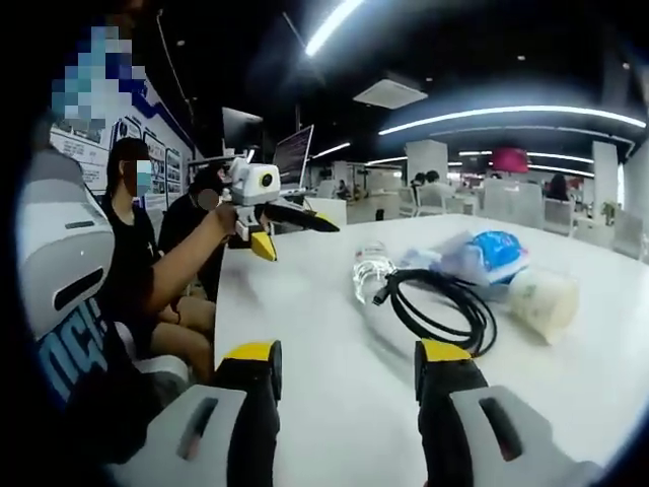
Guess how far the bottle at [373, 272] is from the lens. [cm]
25.7 centimeters.
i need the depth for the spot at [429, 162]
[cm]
484.4 centimeters.
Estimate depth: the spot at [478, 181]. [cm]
321.5 centimeters.
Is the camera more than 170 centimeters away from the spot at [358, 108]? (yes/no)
Yes.
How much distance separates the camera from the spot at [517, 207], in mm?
1095 millimeters.
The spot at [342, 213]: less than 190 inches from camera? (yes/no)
Yes.
